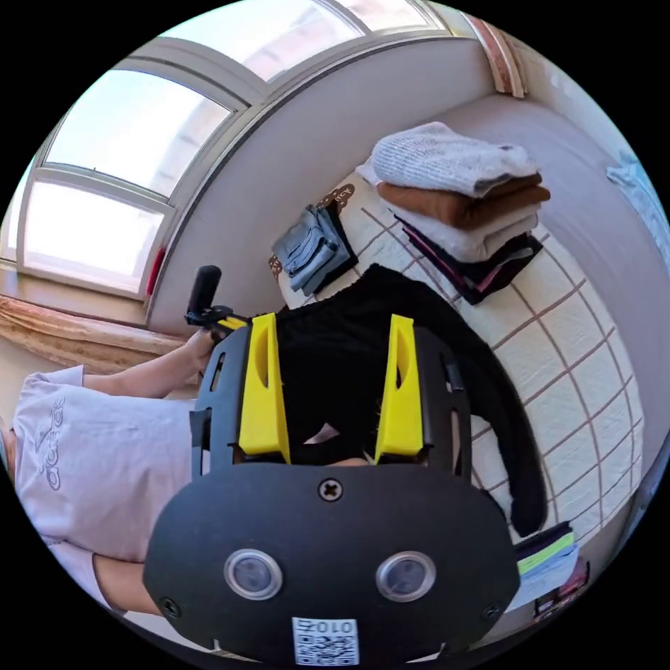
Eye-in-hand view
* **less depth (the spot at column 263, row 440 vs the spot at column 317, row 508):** the spot at column 317, row 508
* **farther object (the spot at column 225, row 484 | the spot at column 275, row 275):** the spot at column 275, row 275
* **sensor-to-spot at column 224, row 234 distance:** 927mm
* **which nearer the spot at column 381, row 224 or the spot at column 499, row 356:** the spot at column 499, row 356
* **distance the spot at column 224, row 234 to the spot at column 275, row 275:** 395mm
